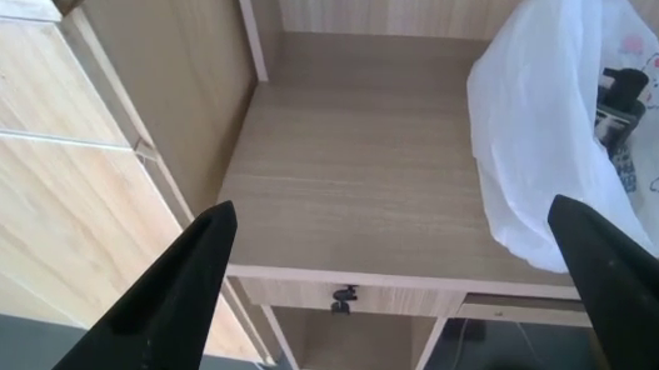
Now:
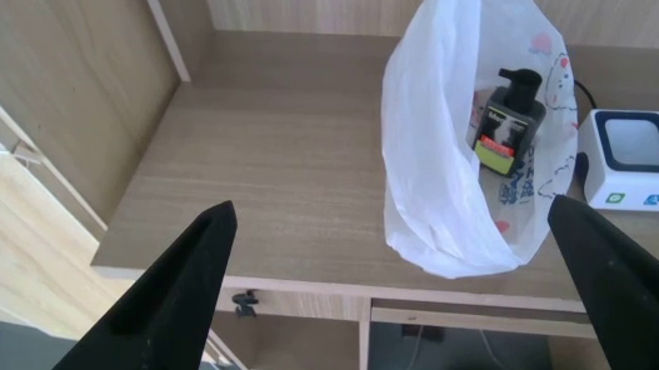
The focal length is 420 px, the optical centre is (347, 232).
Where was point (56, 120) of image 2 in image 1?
[168, 117]
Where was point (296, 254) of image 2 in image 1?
[402, 250]
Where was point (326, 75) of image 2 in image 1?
[401, 75]
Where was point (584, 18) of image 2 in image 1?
[654, 18]
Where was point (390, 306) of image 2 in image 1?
[481, 302]
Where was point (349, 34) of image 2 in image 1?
[417, 35]
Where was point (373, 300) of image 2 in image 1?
[468, 295]
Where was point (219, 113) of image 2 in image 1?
[301, 112]
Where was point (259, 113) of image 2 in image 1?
[340, 112]
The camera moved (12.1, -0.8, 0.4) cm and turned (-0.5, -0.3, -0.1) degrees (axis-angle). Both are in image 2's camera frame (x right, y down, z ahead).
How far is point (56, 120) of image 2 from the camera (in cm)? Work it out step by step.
Match in image 1: (168, 117)
Lens distortion: small
With the camera's turn undone = (168, 117) rotated by (0.5, 0.3, 0.1) degrees = (170, 113)
Parallax in x = 170 - 56 = 114 px
Pixels from centre = 170 - 347 = -177 px
Depth = (focal length × move right - pixels from centre × move ahead) / parallax = (420 × 12.1 - (-177) × 0.4) / 114 = (5082 - (-70.8)) / 114 = 5152.8 / 114 = 45.2 cm
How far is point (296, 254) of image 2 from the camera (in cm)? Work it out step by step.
Match in image 1: (402, 250)
Lens distortion: small
With the camera's turn undone = (402, 250) rotated by (0.5, 0.3, 0.1) degrees = (404, 246)
Parallax in x = 404 - 296 = 108 px
Pixels from centre = 404 - 347 = 57 px
Depth = (focal length × move right - pixels from centre × move ahead) / parallax = (420 × 12.1 - 57 × 0.4) / 108 = (5082 - 22.8) / 108 = 5059.2 / 108 = 46.8 cm
